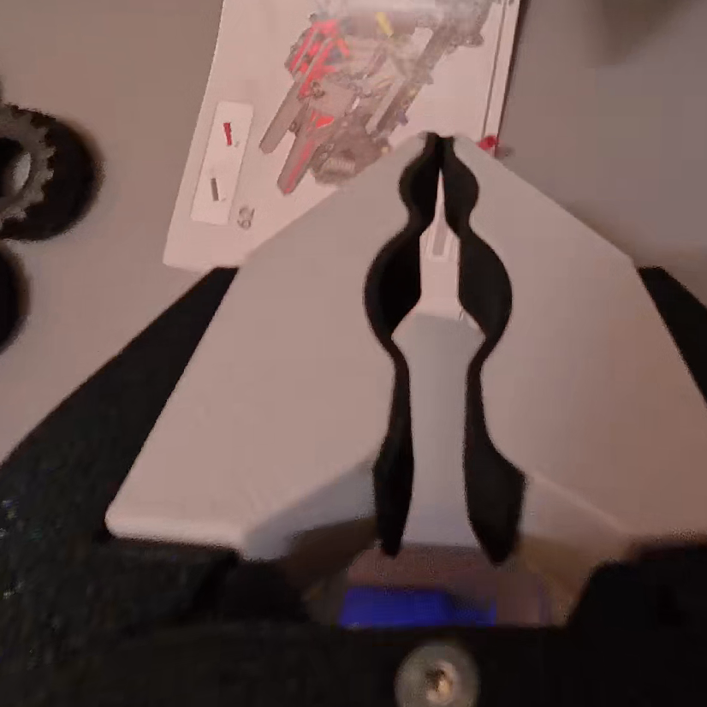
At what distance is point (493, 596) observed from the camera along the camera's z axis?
0.276 m

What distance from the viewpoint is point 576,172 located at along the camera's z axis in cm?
26.3

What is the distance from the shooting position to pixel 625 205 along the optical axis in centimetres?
26.0

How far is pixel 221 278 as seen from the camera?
98mm

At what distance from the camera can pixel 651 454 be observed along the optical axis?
7.2 cm

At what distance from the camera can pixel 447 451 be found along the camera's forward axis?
27.8 centimetres

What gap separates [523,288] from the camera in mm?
91

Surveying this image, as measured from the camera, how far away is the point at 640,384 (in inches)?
3.06

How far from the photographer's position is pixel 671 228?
257 mm
